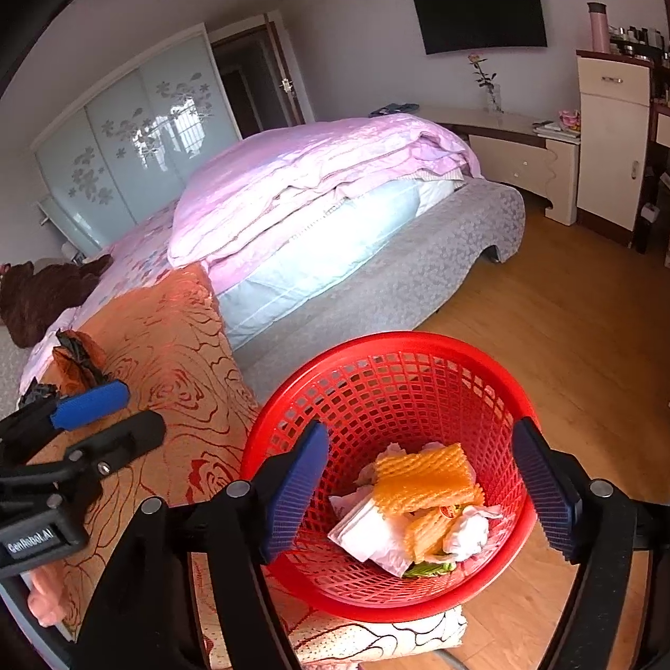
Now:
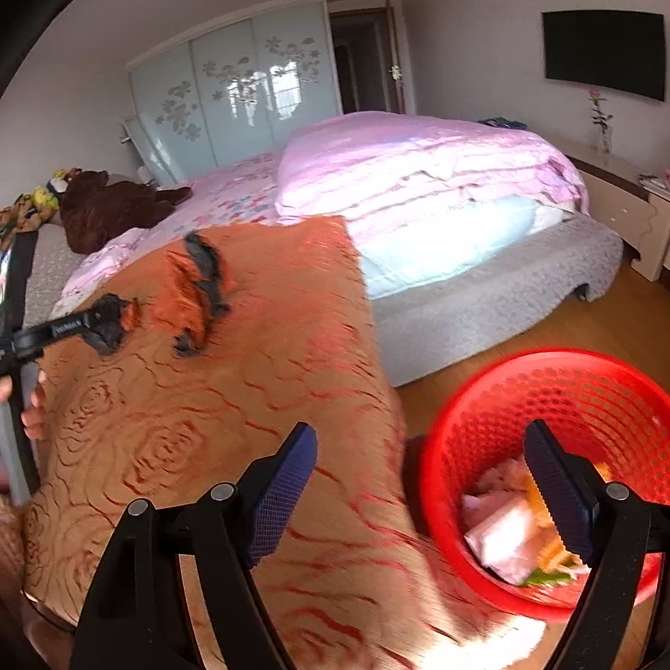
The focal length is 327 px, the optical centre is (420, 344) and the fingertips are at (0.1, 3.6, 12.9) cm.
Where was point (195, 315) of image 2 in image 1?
[82, 391]
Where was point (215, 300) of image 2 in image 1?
[98, 373]
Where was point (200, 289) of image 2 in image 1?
[85, 368]
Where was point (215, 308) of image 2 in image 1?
[99, 379]
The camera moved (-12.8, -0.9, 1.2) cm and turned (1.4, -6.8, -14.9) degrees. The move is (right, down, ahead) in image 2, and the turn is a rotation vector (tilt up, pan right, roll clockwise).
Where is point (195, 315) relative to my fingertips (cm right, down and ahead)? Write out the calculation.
Same point in image 1: (82, 391)
Lens distortion: too large to triangulate
Depth ≈ 19.6 cm
Right of the camera ≈ -16.4 cm
Down from the camera ≈ -2.1 cm
From the fingertips = (right, down, depth) − fingertips = (-16.4, -2.1, 19.6) − (0.1, 3.6, 12.9) = (-16.5, -5.7, 6.7) cm
If I closed now, would that point be between the fingertips? no
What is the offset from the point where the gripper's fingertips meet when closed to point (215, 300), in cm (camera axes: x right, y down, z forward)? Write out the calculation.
Same point in image 1: (98, 373)
Lens distortion: too large to triangulate
Depth ≈ 22.7 cm
Right of the camera ≈ -16.7 cm
Down from the camera ≈ -3.6 cm
From the fingertips = (right, down, depth) − fingertips = (-16.7, -3.6, 22.7) − (0.1, 3.6, 12.9) = (-16.8, -7.2, 9.8) cm
If I closed now, would that point be between the fingertips? no
